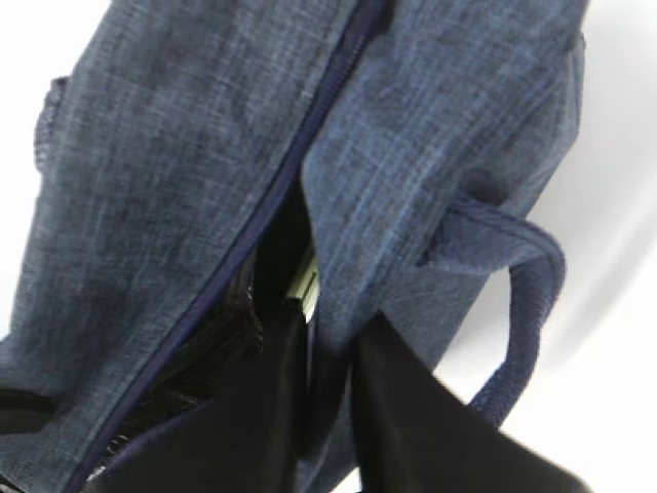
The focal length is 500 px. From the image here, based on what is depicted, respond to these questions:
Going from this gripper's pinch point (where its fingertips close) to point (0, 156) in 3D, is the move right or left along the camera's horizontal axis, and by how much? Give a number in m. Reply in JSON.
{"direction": "left", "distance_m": 0.286}

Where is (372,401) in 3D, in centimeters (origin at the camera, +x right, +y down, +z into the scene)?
(0.7, 2.8, 8.2)

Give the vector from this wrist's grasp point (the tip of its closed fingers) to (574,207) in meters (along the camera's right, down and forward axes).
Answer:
(0.128, -0.036, 0.143)

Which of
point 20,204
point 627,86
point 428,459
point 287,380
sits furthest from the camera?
point 20,204

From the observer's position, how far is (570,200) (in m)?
0.264

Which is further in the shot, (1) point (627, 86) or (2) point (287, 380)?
(1) point (627, 86)

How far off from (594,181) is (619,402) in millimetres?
115

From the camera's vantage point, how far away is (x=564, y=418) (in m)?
0.275

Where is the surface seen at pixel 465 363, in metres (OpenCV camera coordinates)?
(0.077, 0.077, 0.288)

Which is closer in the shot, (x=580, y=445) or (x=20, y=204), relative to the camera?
(x=580, y=445)

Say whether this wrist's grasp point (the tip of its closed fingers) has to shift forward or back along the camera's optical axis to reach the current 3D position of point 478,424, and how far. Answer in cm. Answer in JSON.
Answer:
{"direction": "back", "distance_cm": 5.0}

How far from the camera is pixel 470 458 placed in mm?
62

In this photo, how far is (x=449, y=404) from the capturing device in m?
0.076

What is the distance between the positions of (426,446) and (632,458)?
0.263 m

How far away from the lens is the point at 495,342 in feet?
0.918

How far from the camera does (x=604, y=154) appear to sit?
25.6 cm

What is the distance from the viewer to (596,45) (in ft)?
0.829

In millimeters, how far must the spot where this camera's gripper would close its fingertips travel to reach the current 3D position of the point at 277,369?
36

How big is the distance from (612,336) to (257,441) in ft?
0.827

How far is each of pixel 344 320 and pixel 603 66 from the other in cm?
22.2

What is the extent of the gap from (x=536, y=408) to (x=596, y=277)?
8.0 cm

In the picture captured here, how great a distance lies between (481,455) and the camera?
6.2cm

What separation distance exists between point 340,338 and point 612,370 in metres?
0.220

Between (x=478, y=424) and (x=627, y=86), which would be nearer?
(x=478, y=424)

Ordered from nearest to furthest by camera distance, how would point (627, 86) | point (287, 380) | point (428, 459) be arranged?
1. point (428, 459)
2. point (287, 380)
3. point (627, 86)

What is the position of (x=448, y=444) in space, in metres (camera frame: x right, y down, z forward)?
(0.015, 0.028, 0.065)

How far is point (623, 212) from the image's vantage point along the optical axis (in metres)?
0.255
